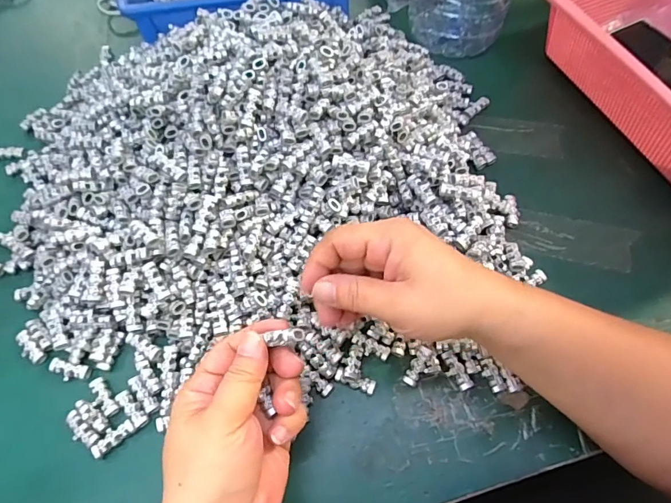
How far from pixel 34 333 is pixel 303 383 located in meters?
0.22

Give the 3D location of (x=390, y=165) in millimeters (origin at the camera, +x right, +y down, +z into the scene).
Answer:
(45, -71, 360)

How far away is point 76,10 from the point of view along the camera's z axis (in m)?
0.55

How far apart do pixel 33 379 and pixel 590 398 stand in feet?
1.27

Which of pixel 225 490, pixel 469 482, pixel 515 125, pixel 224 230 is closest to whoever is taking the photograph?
pixel 225 490

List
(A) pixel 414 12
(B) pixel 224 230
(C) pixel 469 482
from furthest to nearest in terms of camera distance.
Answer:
(A) pixel 414 12 > (B) pixel 224 230 > (C) pixel 469 482

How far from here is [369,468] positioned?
0.30m

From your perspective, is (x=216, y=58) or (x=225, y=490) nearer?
(x=225, y=490)

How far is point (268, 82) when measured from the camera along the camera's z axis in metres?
0.36

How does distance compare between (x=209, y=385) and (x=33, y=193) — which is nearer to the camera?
(x=209, y=385)

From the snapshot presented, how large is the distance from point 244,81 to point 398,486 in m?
0.32

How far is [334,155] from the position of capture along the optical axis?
350 mm

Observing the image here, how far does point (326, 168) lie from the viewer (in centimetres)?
35.4

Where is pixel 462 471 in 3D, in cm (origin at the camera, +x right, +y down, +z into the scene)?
(8.7, 15.0, 29.5)

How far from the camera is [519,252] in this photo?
0.36 m

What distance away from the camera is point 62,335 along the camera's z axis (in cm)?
33.7

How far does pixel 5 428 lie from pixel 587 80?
0.58 meters

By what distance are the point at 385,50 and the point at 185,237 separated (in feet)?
0.90

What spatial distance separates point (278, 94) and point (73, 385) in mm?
275

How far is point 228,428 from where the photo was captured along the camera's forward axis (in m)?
0.22

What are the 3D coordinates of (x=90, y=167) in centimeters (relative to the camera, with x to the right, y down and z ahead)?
(-20.4, -7.0, 36.6)

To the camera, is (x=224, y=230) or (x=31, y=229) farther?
(x=31, y=229)

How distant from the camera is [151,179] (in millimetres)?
345
